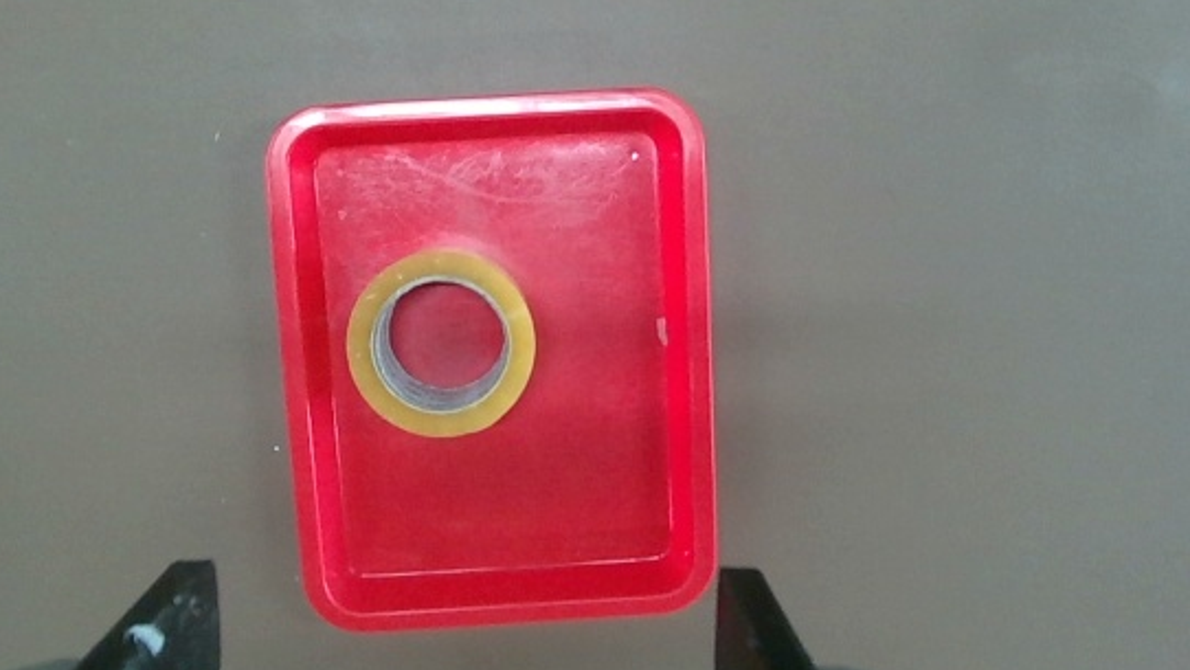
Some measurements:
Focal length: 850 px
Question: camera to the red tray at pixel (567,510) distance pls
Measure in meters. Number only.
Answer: 0.567

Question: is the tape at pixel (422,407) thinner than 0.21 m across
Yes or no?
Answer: Yes.

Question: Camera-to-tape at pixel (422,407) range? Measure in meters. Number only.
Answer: 0.504

